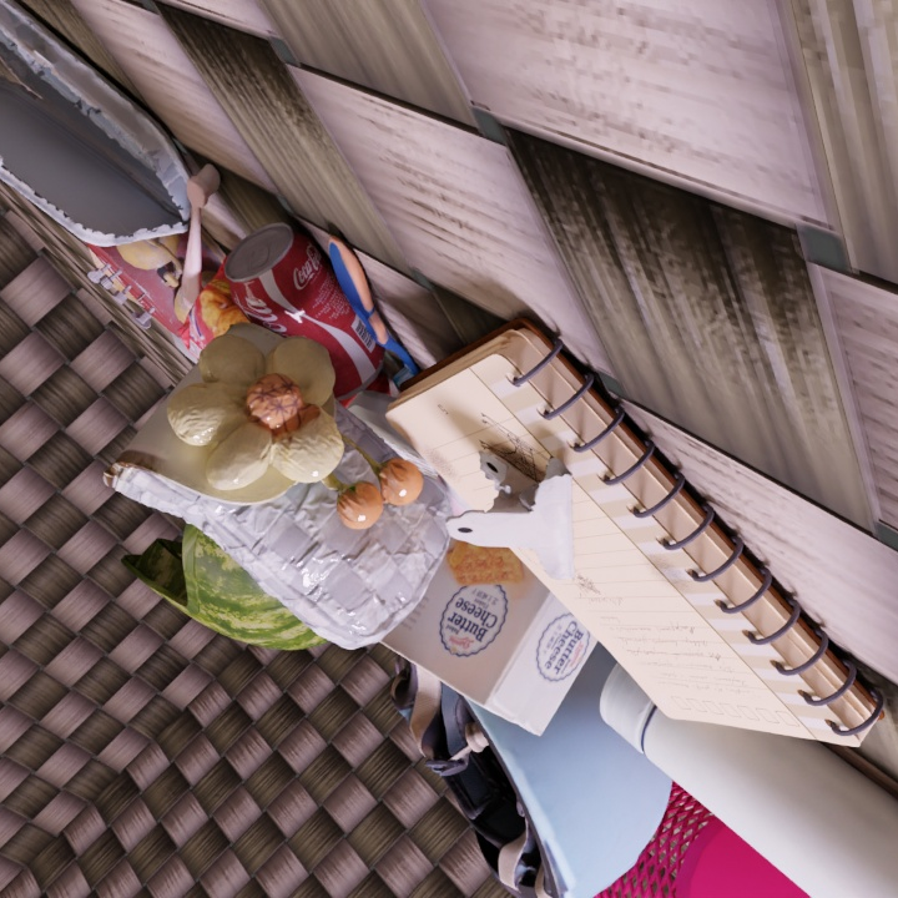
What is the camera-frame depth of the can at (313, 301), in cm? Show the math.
Edges: (243, 239), (372, 385)
Physical size parallel to the image plane ≈ 10.8 cm
Size in pixels = √((372 − 243)² + (385 − 239)²) = 195 px
Focal length ≈ 1140 px
Depth = focal length × physical size / size in pixels = 1140 × 10.8 / 195 = 63.1 cm
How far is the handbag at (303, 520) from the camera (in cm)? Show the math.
Edges: (162, 400), (427, 589)
Physical size parallel to the image plane ≈ 16.9 cm
Size in pixels = √((427 − 162)² + (589 − 400)²) = 325 px
Depth = focal length × physical size / size in pixels = 1140 × 16.9 / 325 = 59.3 cm
